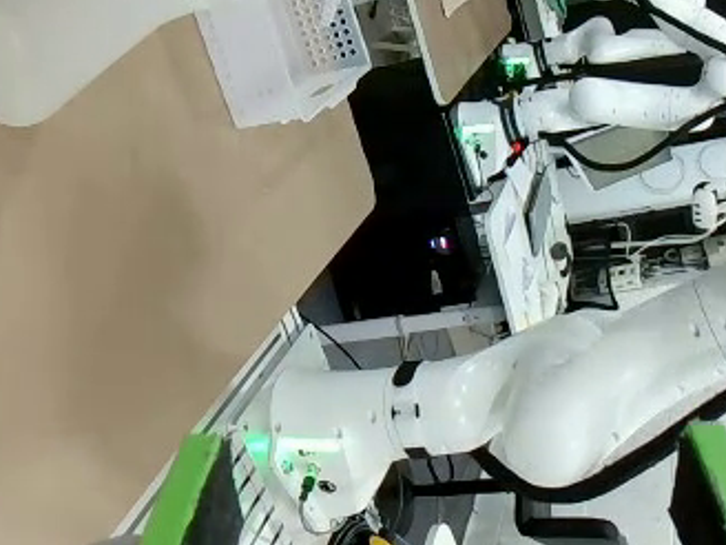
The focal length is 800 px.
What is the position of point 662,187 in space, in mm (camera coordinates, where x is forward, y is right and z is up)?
(3074, 1212, 341)

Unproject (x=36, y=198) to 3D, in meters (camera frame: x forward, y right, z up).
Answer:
(0.490, -0.213, 0.045)

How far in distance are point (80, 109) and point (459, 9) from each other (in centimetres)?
168.9

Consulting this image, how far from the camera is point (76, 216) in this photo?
522 millimetres

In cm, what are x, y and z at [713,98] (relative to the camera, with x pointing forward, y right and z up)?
(174.0, 82.8, 41.0)

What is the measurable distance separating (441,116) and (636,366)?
123.8cm

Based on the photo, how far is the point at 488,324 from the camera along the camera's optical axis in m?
2.143

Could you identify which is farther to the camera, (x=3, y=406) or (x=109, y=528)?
(x=109, y=528)

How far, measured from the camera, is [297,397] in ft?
3.105

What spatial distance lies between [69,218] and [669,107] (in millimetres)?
1565

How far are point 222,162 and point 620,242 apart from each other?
13.368 feet

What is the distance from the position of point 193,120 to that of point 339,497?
20.20 inches

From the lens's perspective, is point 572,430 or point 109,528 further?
point 572,430

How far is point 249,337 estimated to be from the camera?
2.297 feet

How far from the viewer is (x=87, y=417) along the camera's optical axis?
0.503 metres

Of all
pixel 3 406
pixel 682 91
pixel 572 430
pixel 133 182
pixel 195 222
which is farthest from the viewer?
pixel 682 91

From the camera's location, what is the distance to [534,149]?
2.437m

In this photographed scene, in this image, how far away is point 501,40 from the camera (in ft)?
8.084

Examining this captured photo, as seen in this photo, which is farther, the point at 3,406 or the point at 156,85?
the point at 156,85

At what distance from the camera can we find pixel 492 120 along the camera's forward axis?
1.931m

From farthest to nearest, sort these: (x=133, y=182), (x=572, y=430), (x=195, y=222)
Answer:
(x=572, y=430), (x=195, y=222), (x=133, y=182)

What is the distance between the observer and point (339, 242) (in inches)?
35.39

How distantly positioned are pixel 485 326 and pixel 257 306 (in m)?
1.486
